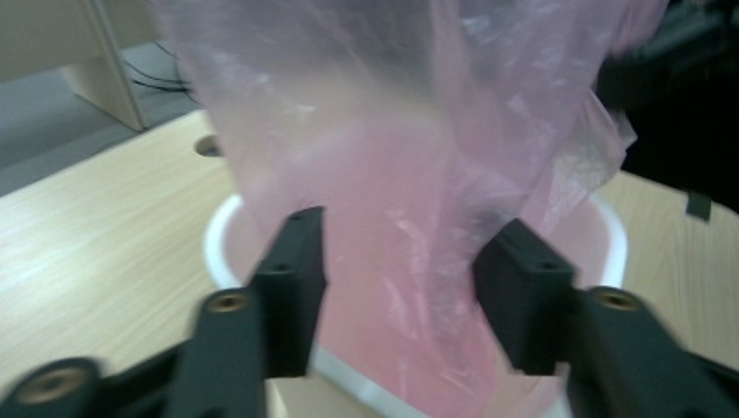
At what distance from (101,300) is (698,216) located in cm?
54.7

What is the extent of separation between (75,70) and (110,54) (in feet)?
1.378

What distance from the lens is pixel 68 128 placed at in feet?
5.274

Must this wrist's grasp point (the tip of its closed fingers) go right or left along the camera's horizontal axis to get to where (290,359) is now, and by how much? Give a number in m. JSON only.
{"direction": "left", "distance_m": 0.027}

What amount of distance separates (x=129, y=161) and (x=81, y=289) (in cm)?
17.0

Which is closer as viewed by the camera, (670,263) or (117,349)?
(117,349)

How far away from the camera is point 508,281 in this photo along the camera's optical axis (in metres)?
0.081

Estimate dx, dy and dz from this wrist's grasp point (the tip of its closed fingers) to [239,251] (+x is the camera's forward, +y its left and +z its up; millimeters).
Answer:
(10, 52, -8)

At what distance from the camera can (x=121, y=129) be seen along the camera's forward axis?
162.4cm

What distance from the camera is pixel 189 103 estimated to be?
175.0 cm

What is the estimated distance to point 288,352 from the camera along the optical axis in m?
0.076

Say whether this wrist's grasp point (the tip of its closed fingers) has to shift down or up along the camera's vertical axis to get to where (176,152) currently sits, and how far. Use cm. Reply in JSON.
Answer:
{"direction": "up", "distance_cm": 6.9}

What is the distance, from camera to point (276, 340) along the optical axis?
0.248ft

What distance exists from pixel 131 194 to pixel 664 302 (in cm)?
48.5

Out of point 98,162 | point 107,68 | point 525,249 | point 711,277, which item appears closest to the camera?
point 525,249

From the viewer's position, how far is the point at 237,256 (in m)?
0.120

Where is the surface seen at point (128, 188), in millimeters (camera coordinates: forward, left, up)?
(372, 238, 19)

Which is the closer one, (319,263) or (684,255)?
(319,263)

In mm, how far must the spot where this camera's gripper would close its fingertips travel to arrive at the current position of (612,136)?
83

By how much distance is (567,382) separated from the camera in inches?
2.83

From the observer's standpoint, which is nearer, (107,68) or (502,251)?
(502,251)

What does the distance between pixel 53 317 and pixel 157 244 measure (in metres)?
0.085

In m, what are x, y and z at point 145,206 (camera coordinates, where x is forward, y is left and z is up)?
(0.355, 0.210, 0.002)

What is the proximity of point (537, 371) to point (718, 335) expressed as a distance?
314 millimetres

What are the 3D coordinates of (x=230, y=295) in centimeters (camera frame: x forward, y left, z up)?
(6.9, 2.5, -1.6)

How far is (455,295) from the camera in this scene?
0.104m

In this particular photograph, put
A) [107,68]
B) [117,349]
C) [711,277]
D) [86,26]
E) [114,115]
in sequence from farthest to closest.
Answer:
[114,115] → [107,68] → [86,26] → [711,277] → [117,349]
